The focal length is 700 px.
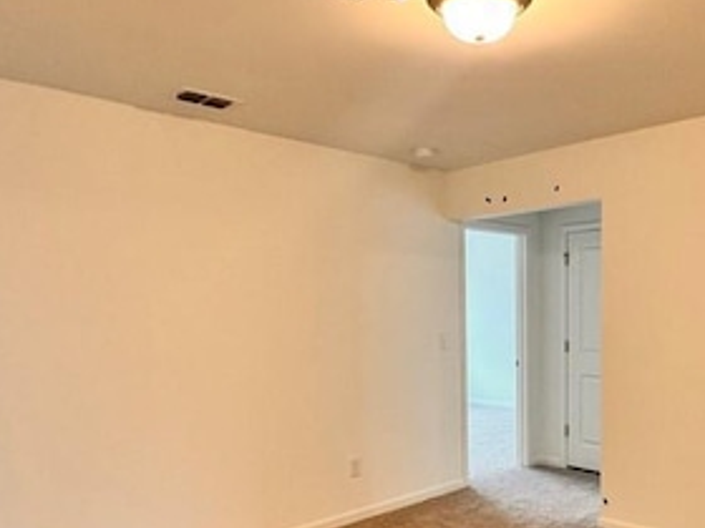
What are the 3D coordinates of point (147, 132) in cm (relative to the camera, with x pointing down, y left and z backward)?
(-59, 93, -370)

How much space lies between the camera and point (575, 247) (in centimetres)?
549

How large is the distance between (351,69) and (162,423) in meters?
1.93

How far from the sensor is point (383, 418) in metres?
4.47

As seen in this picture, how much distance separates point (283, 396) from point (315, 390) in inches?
8.7

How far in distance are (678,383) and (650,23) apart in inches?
76.8

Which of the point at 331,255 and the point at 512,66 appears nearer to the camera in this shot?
the point at 512,66

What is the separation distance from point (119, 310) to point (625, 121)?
8.79 feet

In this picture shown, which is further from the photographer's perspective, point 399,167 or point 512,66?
point 399,167

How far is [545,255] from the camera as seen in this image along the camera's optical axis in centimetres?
573

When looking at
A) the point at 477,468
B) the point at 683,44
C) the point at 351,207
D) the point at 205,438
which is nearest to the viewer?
the point at 683,44

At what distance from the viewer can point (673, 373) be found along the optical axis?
11.5 ft

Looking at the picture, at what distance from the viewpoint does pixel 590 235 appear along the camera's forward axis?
5.37m

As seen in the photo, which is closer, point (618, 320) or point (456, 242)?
point (618, 320)

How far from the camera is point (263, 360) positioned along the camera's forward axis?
398cm

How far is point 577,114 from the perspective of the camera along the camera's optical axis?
3496mm

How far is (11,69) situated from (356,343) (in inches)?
85.2

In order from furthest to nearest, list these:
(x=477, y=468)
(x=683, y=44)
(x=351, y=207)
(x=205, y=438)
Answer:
1. (x=477, y=468)
2. (x=351, y=207)
3. (x=205, y=438)
4. (x=683, y=44)

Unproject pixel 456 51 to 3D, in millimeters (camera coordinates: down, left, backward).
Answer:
(-785, -418, -2754)

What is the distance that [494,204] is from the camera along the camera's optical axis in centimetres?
454

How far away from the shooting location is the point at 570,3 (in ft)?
7.46

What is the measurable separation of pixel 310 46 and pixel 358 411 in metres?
2.33

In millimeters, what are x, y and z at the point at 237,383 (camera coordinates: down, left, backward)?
(663, 586, -3874)
